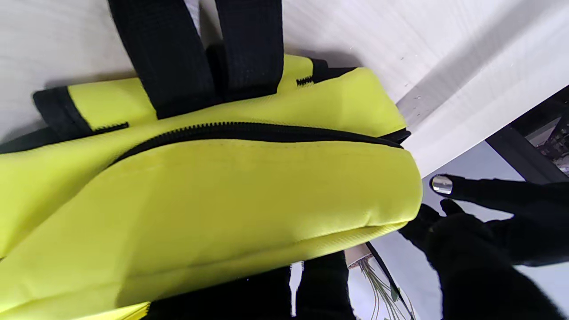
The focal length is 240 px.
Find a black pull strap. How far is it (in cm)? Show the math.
Position in the image: (153, 21)
Opposite edges: (133, 63), (199, 37)
Size in pixels = √((199 − 133)² + (63 − 37)²) = 71 px
Physical size ≈ 2.3 cm
Distance = focal length × physical size ÷ size in pixels = 240 × 2.3 ÷ 71 = 7.8 cm
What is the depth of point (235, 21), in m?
0.082
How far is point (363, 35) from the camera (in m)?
0.138
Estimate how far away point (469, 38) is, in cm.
19.0
